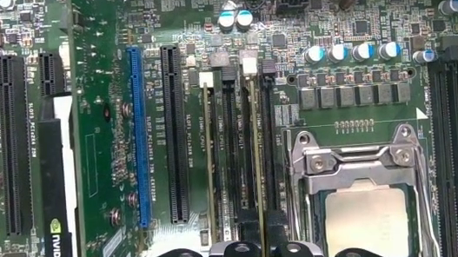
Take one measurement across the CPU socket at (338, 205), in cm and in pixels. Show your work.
Actual size ≈ 7.6 cm
Edge pixels: (288, 208), (429, 200)
Size in pixels = √((429 − 288)² + (208 − 200)²) = 141 px
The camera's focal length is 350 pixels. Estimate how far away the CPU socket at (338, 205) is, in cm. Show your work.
Distance from the camera = focal length × actual size ÷ size in pixels = 350 × 7.6 ÷ 141 = 18.9 cm
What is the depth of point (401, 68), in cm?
18.8
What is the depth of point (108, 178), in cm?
13.1
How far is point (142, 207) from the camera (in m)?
0.171
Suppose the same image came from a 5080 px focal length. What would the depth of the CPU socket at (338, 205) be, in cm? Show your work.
Distance from the camera = focal length × actual size ÷ size in pixels = 5080 × 7.6 ÷ 141 = 273.8 cm
